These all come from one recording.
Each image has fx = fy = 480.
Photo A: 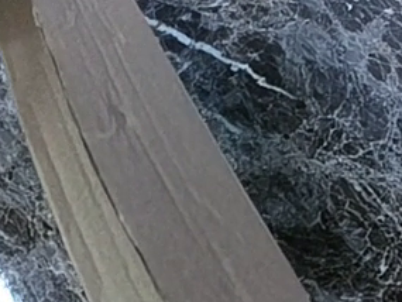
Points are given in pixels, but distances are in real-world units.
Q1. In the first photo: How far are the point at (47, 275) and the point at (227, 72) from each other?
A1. The distance of the point at (47, 275) from the point at (227, 72) is about 0.142m.

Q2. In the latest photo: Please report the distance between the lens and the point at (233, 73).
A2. The camera is separated from the point at (233, 73) by 0.263m.

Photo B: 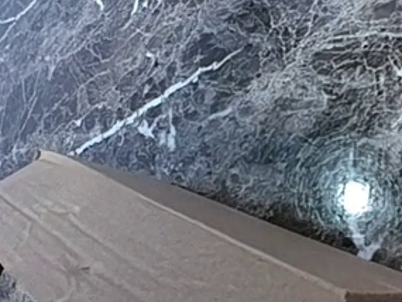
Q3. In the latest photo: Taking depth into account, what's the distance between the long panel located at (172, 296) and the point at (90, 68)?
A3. The 3D distance between the long panel located at (172, 296) and the point at (90, 68) comes to 0.311m.

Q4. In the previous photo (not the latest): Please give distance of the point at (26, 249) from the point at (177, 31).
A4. Straight-line distance, the point at (26, 249) to the point at (177, 31): 0.147m.

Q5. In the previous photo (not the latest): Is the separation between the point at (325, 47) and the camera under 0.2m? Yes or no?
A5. No

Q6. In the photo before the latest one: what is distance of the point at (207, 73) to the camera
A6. The point at (207, 73) lies at roughly 0.265m from the camera.

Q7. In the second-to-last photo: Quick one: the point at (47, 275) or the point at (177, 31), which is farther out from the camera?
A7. Comparing the point at (47, 275) and the point at (177, 31), the more distant object is the point at (177, 31).

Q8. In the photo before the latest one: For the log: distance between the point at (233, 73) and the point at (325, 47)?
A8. distance from the point at (233, 73) to the point at (325, 47) is roughly 0.056m

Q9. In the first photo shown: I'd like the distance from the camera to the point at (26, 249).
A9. The scene depth at the point at (26, 249) is 0.230m.

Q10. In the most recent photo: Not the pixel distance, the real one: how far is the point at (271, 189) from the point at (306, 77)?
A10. As the crow flies, the point at (271, 189) to the point at (306, 77) is 0.058m.

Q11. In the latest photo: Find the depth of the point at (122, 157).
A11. Relative to the camera, the point at (122, 157) sits at a depth of 0.331m.

